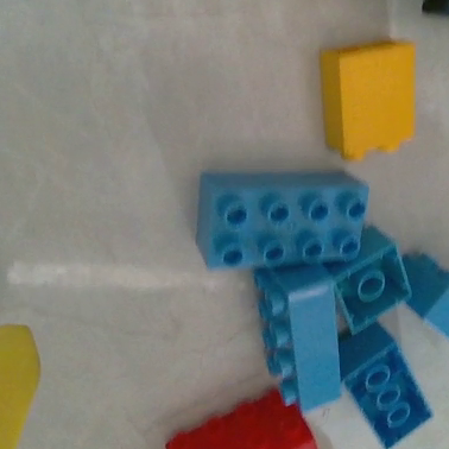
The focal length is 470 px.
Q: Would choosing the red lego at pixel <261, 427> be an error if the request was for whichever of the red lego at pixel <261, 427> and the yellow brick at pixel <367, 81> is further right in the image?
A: yes
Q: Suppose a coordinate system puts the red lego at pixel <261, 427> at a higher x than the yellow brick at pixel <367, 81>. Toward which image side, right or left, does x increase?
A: left
